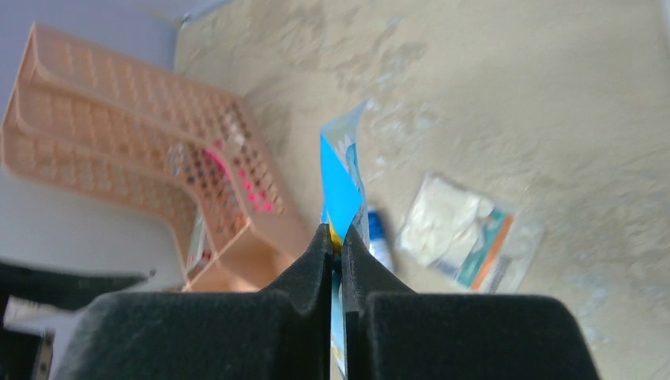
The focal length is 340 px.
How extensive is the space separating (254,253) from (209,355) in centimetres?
46.3

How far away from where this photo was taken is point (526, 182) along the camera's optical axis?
309 mm

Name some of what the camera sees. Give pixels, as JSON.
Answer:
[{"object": "blue-and-clear packet", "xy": [340, 186]}]

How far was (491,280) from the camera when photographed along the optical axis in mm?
322

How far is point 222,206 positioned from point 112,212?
0.548ft

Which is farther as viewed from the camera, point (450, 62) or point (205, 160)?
point (205, 160)

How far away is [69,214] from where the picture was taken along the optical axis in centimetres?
47.8

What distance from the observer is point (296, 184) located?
0.49 meters

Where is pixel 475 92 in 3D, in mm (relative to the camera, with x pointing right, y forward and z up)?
(135, 344, 104)

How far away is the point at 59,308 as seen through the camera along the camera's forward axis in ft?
0.93

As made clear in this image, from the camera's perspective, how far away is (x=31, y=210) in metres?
0.46

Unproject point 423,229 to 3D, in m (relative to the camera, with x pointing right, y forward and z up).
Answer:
(0.083, 0.351, -0.035)

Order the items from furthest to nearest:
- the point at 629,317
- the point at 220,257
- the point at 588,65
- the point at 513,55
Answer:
the point at 220,257, the point at 513,55, the point at 588,65, the point at 629,317

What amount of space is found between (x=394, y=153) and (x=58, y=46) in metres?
0.39

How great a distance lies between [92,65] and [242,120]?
0.20 meters

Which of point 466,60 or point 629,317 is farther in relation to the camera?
point 466,60

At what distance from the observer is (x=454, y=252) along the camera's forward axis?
0.34 metres

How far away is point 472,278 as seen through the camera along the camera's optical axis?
331 mm
